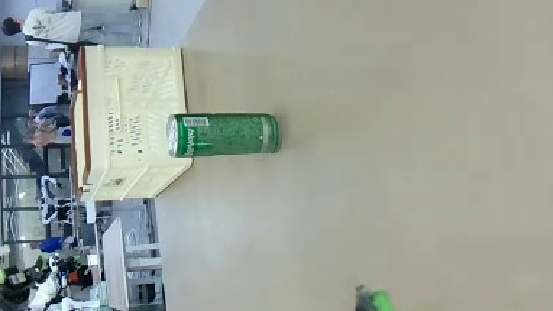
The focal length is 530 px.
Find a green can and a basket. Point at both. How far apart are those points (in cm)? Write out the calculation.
Green can: pixel (197, 133), depth: about 62.2 cm
Basket: pixel (132, 87), depth: about 95.6 cm
Offset in the image plane: about 18.1 cm
Depth offset = 95.6 - 62.2 = 33.4 cm
Total distance = sqrt(offset in the image plane^2 + depth offset^2) = sqrt(18.1^2 + 33.4^2) = 38.0 cm
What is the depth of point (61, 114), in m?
5.10
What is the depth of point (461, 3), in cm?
35.6
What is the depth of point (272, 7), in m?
0.66
